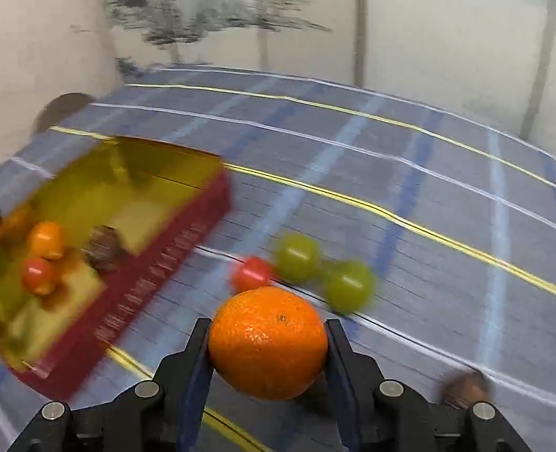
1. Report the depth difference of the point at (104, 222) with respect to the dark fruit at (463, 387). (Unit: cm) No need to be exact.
15cm
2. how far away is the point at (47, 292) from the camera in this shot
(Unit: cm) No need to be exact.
22cm
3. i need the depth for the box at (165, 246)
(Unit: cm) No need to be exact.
22cm
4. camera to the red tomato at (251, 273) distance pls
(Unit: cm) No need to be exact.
21cm
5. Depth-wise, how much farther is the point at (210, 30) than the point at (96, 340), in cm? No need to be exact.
99cm
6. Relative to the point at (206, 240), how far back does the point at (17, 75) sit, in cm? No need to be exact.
82cm
